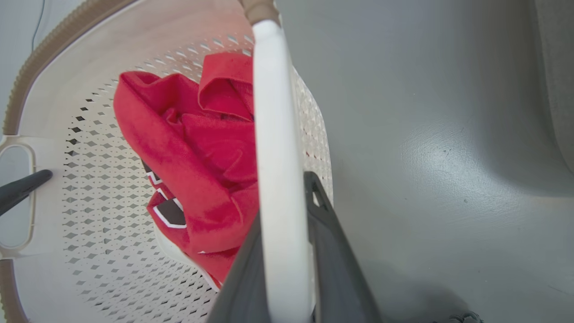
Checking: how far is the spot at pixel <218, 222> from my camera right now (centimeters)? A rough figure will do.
14

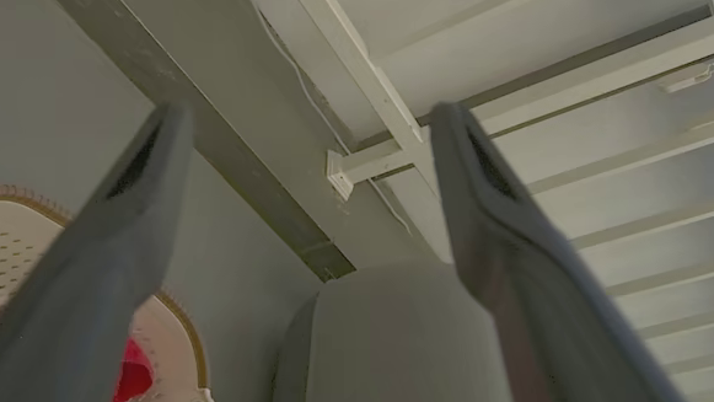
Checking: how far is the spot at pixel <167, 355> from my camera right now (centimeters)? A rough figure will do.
57

